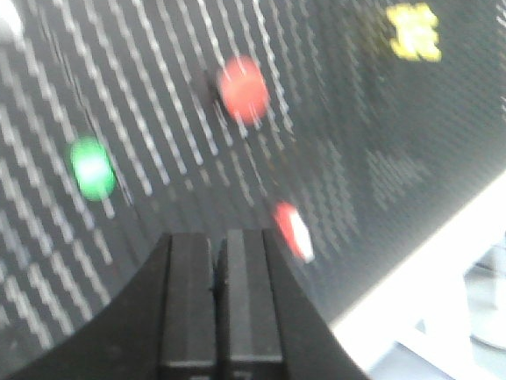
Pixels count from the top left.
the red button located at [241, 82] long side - 2 inches.
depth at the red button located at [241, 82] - 13 inches.
